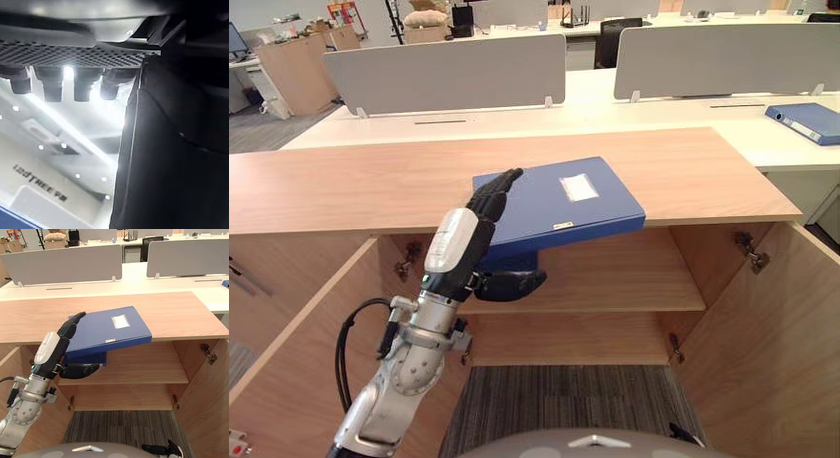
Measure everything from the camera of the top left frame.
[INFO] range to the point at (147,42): 9.0 centimeters.
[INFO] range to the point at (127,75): 13.9 centimeters.
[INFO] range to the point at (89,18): 5.3 centimeters.
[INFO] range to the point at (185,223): 4.9 centimeters.
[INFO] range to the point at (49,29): 5.5 centimeters.
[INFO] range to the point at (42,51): 9.2 centimeters.
